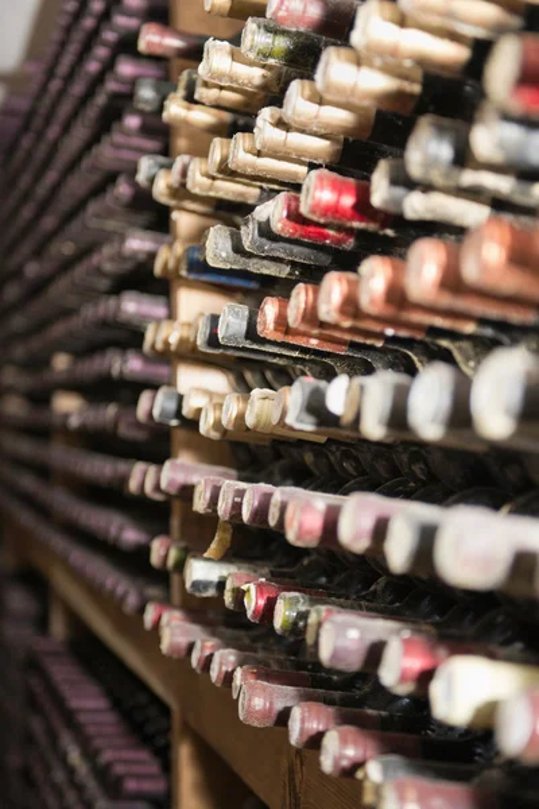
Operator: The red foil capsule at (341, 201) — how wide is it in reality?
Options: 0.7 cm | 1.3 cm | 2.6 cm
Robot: 2.6 cm
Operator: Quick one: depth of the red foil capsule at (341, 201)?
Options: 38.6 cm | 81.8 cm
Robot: 81.8 cm
